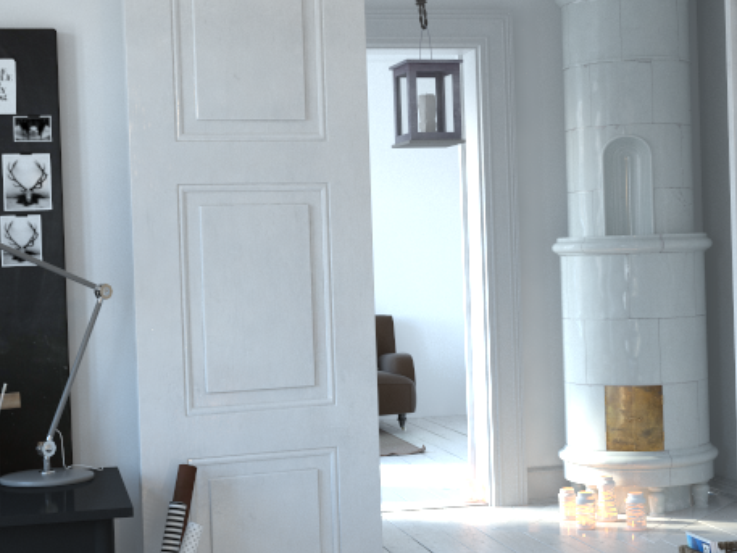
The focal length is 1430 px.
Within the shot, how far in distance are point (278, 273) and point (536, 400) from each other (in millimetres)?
3711

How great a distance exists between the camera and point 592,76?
6.90 metres

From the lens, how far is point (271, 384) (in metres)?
3.82

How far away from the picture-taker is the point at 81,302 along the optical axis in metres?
3.83

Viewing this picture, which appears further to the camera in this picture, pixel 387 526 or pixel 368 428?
pixel 387 526

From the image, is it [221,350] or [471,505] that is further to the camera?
[471,505]

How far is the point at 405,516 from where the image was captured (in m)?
7.02

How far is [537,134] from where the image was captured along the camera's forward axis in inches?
288

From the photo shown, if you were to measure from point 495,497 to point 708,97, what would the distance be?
233 centimetres

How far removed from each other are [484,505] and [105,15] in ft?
13.5

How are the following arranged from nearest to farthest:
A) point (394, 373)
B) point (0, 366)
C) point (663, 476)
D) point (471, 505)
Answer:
point (0, 366)
point (663, 476)
point (471, 505)
point (394, 373)

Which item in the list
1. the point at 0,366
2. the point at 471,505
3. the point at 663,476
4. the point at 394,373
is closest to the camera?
the point at 0,366

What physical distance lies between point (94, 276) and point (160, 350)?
0.30m

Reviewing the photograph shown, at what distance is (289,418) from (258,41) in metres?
1.01

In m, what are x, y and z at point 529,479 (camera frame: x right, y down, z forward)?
(0.82, 1.04, 7.29)

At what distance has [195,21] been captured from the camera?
3.74 metres

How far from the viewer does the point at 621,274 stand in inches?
267

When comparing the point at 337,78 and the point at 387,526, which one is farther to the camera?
the point at 387,526

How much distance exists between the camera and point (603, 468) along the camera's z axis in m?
6.84

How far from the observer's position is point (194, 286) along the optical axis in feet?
12.3

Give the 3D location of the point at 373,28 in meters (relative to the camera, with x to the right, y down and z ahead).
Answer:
(0.02, -1.22, 7.06)

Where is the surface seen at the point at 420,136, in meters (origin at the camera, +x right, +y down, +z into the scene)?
(0.20, -0.53, 5.43)

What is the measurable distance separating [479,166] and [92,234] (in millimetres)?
3661
